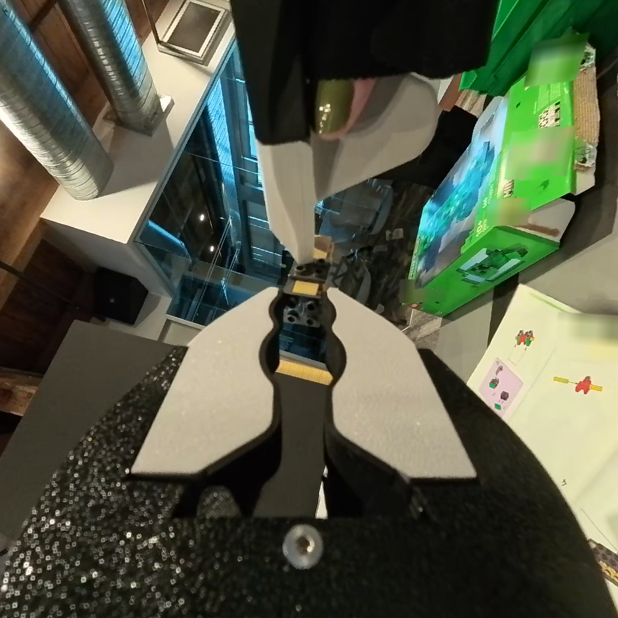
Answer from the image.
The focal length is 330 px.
Q: What's the z-distance of the point at <89, 312> from the camera?
A: 3.67 m
Q: what depth is the point at <158, 58> at
A: 3.27 m
Q: Range to the point at <115, 249>?
A: 2.85 m
Q: What's the difference between how far the point at <134, 66> is and how far the point at <237, 429> is from the camera?
A: 2.54 m
Q: Give me the depth of the point at <252, 386>.
A: 0.08 m
Q: What distance is the point at <353, 74> from the camera at?
A: 0.09 m
